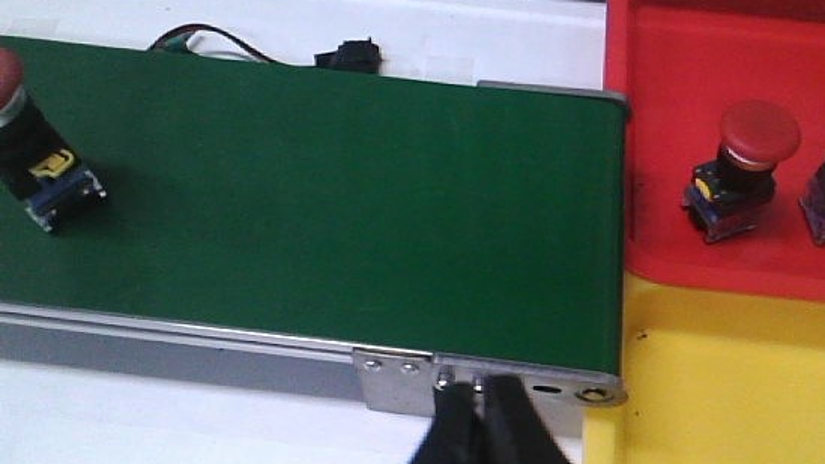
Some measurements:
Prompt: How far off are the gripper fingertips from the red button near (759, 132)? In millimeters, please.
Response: 280 mm

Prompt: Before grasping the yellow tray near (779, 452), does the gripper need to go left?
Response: nope

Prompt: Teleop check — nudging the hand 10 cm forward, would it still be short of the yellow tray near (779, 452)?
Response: yep

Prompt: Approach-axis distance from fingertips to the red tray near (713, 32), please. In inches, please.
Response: 16.5 in

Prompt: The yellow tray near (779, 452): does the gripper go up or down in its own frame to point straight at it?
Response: down

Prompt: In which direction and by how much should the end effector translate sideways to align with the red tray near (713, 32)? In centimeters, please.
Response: right: 15.3 cm

